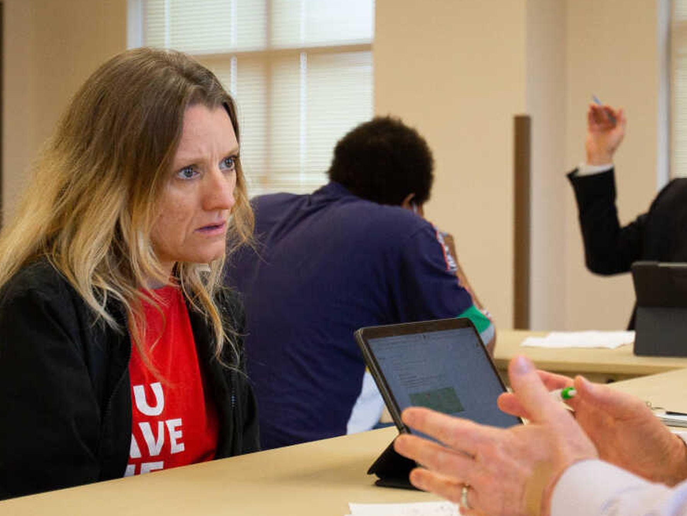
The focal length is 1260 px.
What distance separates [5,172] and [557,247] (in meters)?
3.16

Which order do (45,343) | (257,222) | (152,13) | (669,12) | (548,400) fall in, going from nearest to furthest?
(548,400) → (45,343) → (257,222) → (669,12) → (152,13)

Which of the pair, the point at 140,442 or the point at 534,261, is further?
the point at 534,261

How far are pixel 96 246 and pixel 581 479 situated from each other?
3.09 ft

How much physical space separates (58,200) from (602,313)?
13.8ft

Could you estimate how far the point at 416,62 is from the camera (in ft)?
18.9

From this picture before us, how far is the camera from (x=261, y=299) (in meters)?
2.60

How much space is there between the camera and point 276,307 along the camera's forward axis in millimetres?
2575

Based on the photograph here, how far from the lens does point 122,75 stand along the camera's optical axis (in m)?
1.87

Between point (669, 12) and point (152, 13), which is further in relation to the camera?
point (152, 13)

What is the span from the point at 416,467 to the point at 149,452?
52 centimetres

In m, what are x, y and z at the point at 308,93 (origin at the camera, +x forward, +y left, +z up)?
(6.57, 0.18, 0.84)

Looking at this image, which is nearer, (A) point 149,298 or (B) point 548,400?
(B) point 548,400

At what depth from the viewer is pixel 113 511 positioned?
1.36m

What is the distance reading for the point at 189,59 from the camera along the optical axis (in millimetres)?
1985

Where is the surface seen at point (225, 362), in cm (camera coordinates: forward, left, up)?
(192, 18, -16)

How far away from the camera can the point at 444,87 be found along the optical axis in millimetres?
5682

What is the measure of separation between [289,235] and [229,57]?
14.2 ft

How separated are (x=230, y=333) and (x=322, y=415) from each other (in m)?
0.59

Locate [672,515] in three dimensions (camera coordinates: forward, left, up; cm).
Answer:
(94, -25, -20)

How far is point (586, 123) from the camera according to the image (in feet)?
18.3

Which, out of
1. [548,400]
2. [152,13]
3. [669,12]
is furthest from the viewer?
[152,13]

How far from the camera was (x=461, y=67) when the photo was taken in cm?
563
